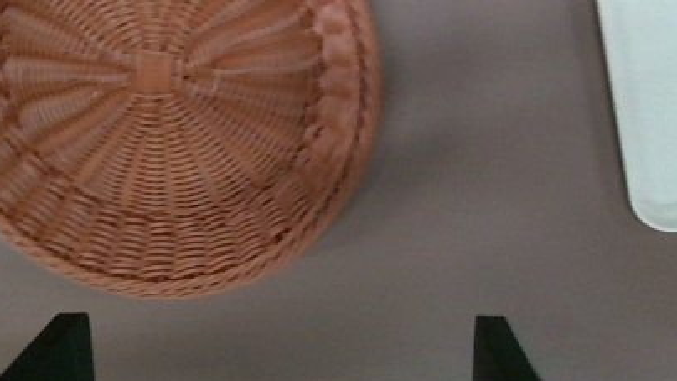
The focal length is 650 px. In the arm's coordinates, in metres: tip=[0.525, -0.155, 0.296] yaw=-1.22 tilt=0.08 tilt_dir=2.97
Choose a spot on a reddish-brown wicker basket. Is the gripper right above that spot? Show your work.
Reddish-brown wicker basket: pixel (148, 66)
Spot straight below the gripper: (330, 101)
Gap right in the image ≈ -0.123 m
Gap up in the image ≈ 0.022 m
Image right, in the arm's axes = (cos(yaw), sin(yaw)) = (cos(-1.22), sin(-1.22)) = (0.344, -0.939)
Image up, in the arm's axes = (-sin(yaw), cos(yaw)) = (0.939, 0.344)
Move = gap right × image right + gap up × image up = -0.123 × (0.344, -0.939) + 0.022 × (0.939, 0.344) = (-0.022, 0.123) m
New position = tip + move = (0.525, -0.155) + (-0.022, 0.123) = (0.503, -0.032) m
Length of the move = √((-0.022)² + 0.123²) = 0.125 m
Lined up (within 0.02 m)? 0.125 ≥ 0.02, so no
